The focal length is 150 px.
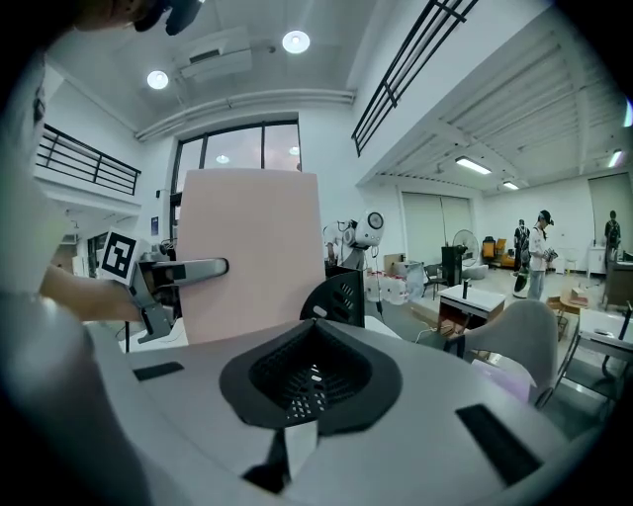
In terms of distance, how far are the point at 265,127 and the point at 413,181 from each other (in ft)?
13.613

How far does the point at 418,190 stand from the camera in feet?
11.074

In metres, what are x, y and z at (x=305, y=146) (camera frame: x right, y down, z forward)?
(-0.281, -2.319, 3.049)

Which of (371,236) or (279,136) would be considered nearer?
(371,236)

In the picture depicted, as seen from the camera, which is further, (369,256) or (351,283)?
(369,256)

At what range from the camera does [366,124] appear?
8.020ft

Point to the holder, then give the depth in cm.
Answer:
[341,291], 21.9 cm

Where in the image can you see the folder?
[248,257]

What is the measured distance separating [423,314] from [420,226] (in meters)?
2.491

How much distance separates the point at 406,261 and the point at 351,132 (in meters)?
3.441

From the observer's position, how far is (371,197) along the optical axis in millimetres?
3230

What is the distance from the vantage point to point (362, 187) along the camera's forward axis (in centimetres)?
320.1

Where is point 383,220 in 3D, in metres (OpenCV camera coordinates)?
(0.679, -0.277, 1.457)

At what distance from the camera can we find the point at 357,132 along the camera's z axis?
289.5 cm

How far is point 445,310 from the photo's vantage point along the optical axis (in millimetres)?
1288

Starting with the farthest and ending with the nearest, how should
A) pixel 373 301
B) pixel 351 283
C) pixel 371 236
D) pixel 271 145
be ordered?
pixel 271 145
pixel 373 301
pixel 371 236
pixel 351 283

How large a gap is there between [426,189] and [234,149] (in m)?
5.181

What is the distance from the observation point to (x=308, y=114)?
3.019 metres

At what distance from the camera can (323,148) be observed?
3090 millimetres
